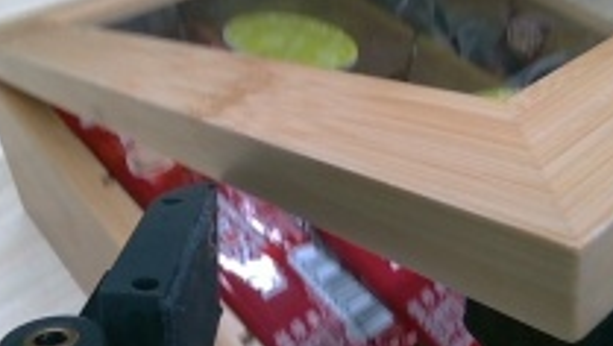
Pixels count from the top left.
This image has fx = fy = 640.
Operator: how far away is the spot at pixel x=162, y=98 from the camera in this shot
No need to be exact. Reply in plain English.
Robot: From the lens, the spot at pixel x=162, y=98 is about 13 cm away.
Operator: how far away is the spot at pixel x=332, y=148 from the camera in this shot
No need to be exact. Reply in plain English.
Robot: From the lens, the spot at pixel x=332, y=148 is about 9 cm away.
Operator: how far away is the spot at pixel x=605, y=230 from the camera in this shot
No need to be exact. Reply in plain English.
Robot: From the lens, the spot at pixel x=605, y=230 is about 7 cm away.
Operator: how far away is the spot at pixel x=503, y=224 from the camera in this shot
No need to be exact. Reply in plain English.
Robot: From the lens, the spot at pixel x=503, y=224 is about 7 cm away.
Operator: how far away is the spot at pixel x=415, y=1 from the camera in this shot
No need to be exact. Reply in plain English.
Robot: From the lens, the spot at pixel x=415, y=1 is about 28 cm away.
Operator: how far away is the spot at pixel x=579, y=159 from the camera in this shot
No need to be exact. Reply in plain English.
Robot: From the lens, the spot at pixel x=579, y=159 is about 8 cm away.
